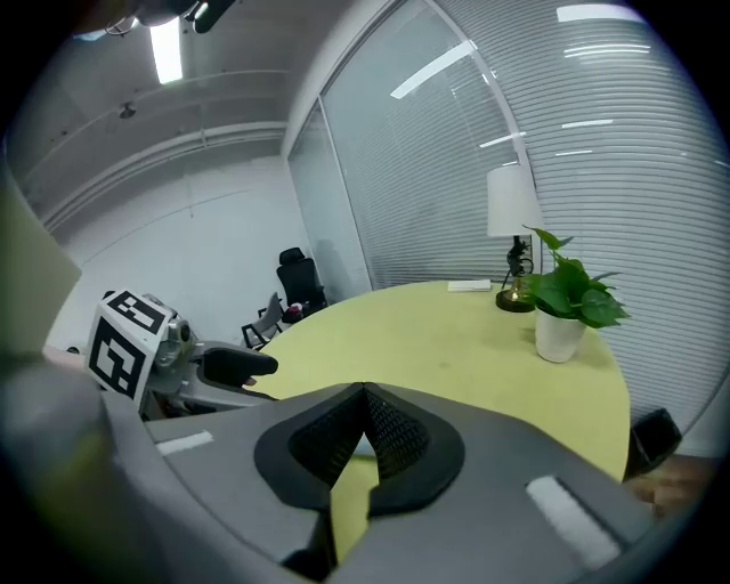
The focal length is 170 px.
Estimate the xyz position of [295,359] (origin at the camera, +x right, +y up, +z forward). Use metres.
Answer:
(-0.202, -0.193, 0.467)

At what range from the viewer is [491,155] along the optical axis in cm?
45.6

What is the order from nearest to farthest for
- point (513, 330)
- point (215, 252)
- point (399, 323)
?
point (513, 330) → point (399, 323) → point (215, 252)

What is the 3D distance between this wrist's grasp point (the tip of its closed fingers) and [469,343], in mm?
339

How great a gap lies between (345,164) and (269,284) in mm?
1746

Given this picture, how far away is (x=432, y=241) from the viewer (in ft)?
2.709

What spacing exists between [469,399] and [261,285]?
2.422 metres

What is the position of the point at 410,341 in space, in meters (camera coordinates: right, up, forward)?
(0.113, -0.121, 0.419)

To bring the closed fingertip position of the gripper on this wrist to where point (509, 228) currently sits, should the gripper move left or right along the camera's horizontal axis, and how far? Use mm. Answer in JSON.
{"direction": "right", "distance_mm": 358}

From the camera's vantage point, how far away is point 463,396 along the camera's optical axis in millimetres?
229

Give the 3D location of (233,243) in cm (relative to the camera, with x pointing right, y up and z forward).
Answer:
(-166.0, 63.4, 181.8)

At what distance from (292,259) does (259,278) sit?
0.512 m

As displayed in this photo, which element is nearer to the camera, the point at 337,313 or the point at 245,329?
the point at 337,313

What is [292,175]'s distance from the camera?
1871mm

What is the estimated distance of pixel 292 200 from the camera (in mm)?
2126

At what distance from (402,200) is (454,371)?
34.77 inches

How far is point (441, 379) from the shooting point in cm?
27.7

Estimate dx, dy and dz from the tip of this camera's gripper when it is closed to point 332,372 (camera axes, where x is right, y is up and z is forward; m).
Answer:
(-0.069, -0.130, 0.271)

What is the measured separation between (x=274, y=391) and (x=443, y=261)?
0.870 metres

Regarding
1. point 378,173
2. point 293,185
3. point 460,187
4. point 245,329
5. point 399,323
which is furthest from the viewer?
point 293,185

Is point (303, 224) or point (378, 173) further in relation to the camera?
point (303, 224)

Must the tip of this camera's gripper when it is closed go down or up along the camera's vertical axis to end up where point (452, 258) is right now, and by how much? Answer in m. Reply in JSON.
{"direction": "up", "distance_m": 0.225}

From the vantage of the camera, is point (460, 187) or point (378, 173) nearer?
point (460, 187)

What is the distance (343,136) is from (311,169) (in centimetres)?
63.5

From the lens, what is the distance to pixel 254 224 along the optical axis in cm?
192.6

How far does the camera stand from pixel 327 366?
403 millimetres

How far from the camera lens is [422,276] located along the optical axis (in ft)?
3.171
